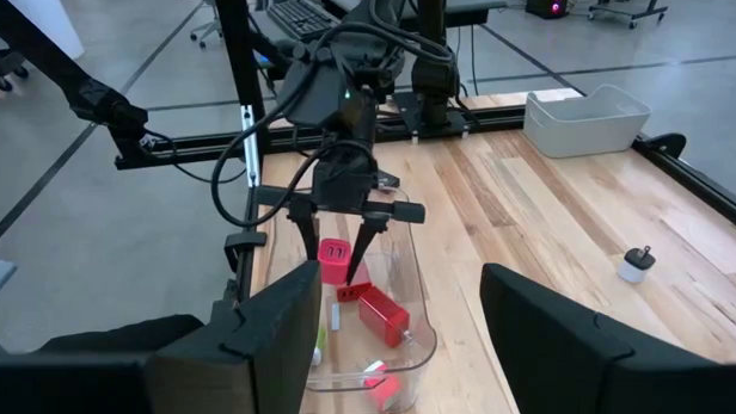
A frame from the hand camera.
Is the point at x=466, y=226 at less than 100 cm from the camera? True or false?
true
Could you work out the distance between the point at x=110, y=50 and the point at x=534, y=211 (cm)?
471.7
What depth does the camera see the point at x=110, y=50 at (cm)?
395.5
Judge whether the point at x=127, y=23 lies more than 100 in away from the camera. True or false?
true
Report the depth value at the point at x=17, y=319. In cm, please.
154.5
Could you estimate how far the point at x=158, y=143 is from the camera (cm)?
78.1
